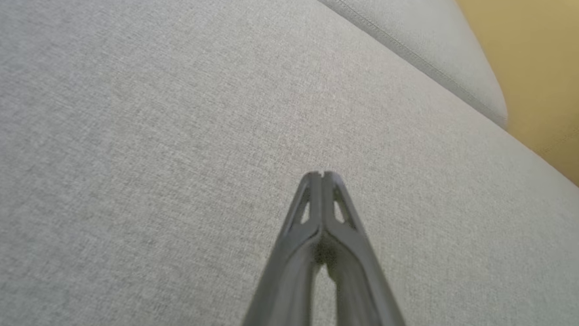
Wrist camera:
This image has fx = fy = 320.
The photo places the surface at x=88, y=211 at a depth of 0.145 m.
The photo places the surface at x=256, y=78 at a depth of 0.234 m.
The photo places the surface at x=239, y=32 at a depth of 0.257 m.
The photo places the surface at x=32, y=194 at a depth of 0.140 m.
The photo places the surface at x=58, y=16 at a depth of 0.192 m.
The photo places the surface at x=459, y=140 at a depth of 0.332 m.
The surface at x=32, y=194 lies at a distance from the surface at x=239, y=32 of about 0.179 m.
